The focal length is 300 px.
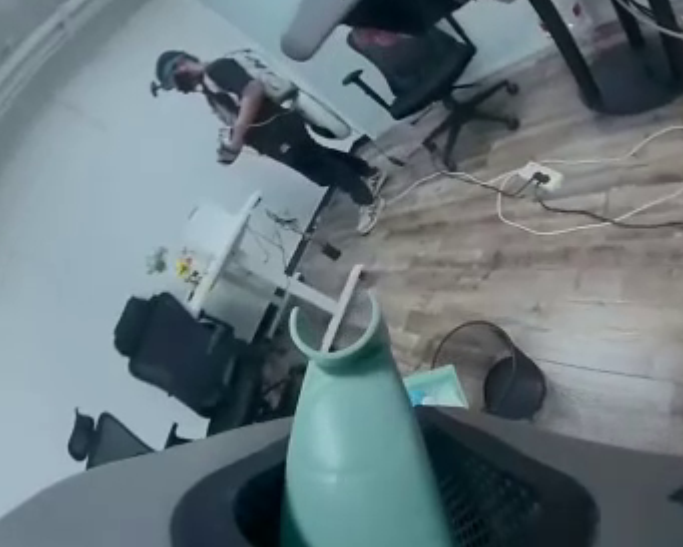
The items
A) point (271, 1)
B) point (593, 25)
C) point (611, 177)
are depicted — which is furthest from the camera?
point (271, 1)

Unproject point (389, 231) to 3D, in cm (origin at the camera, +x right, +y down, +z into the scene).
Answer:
(28.8, -25.6, 179.8)

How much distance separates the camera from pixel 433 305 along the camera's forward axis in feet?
3.992

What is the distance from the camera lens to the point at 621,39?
89.2 cm

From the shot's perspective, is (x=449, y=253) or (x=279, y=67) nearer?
(x=449, y=253)

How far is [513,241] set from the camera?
1.028 metres

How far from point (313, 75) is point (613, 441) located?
3.222 metres

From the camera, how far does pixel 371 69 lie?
2.227 meters

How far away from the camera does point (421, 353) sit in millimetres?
1145

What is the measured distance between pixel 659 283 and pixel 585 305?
221mm

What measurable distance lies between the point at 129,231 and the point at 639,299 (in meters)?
2.941

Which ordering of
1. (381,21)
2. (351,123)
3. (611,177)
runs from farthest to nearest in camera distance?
(351,123) → (611,177) → (381,21)

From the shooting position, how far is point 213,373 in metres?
1.539

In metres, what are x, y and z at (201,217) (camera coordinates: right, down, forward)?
(-0.732, -0.286, 1.509)

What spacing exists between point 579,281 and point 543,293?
121 mm

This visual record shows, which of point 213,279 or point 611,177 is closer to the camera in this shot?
point 611,177

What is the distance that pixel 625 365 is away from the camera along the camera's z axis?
559 millimetres

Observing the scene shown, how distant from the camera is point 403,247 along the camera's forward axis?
5.230 ft

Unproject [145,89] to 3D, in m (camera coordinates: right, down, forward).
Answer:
(-1.686, -1.516, 2.106)

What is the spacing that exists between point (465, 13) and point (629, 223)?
175.6cm

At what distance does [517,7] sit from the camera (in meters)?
1.275

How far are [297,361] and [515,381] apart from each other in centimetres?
154.2

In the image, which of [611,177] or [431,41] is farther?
[431,41]
